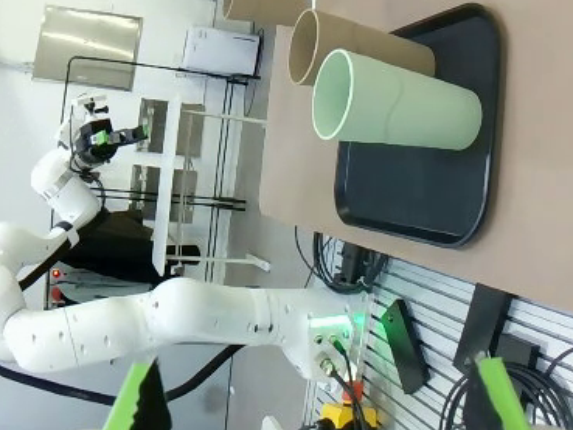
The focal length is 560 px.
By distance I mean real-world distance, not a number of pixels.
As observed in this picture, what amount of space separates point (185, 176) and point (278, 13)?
3518mm

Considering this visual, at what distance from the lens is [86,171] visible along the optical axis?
1208 millimetres

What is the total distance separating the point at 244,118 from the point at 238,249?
102.1 cm

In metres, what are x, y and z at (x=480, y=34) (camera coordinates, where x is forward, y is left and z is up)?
(0.549, -0.207, 0.192)

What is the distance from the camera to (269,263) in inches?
145.15

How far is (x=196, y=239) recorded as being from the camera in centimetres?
450.1

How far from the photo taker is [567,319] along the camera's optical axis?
23.13 inches

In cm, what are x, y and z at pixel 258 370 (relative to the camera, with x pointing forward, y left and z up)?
(386.5, 19.9, -110.8)

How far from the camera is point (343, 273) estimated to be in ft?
3.441

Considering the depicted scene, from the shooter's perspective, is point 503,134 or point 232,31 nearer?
point 503,134

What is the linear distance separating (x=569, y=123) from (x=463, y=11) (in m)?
0.198

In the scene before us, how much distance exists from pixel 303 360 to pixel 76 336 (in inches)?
16.87

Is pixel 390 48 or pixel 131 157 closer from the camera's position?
pixel 390 48

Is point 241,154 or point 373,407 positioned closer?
point 373,407

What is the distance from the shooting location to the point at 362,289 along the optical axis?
1.023 m

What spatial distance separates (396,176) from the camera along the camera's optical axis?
0.694 m

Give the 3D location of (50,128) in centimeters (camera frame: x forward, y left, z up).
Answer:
(410.9, 187.0, 69.0)

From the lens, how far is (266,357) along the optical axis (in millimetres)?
3703

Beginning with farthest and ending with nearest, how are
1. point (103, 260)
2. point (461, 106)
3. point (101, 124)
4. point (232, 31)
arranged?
point (232, 31), point (103, 260), point (101, 124), point (461, 106)

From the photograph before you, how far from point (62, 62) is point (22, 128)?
61.0 centimetres

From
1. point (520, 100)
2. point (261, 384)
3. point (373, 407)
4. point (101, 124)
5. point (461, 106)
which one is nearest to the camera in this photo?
point (520, 100)

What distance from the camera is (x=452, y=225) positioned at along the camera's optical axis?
57.9 cm

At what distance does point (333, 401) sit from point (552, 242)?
737mm
